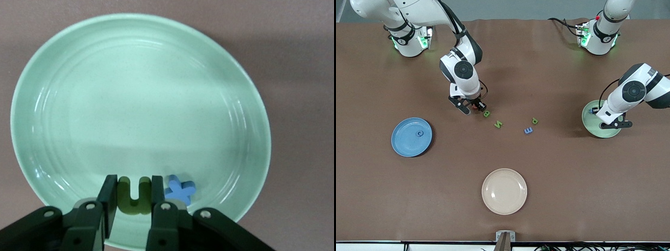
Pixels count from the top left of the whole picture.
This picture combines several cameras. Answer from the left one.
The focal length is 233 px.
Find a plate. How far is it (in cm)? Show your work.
Location: (135, 95)
Opposite edges: (12, 108), (267, 121)
Span in the image = √((267 - 12)² + (121 - 108)²) = 255 px
Physical span ≈ 18.6 cm
Depth = focal length · physical span / span in the image = 233 · 18.6 / 255 = 17.0 cm
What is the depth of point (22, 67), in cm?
19.7
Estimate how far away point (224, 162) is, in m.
0.19
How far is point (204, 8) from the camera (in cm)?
16.2
